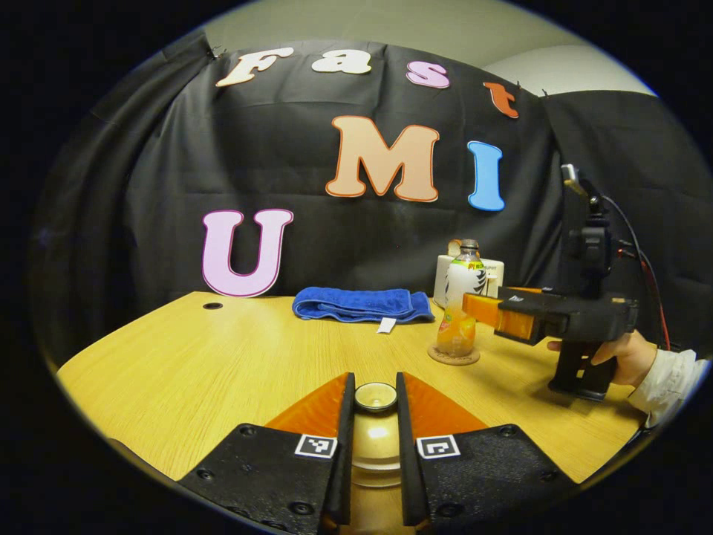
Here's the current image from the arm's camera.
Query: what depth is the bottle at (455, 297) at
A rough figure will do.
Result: 326 millimeters
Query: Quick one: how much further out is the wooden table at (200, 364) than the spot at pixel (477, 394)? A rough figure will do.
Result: 35 millimeters
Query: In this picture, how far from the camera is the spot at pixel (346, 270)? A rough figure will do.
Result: 742 millimeters
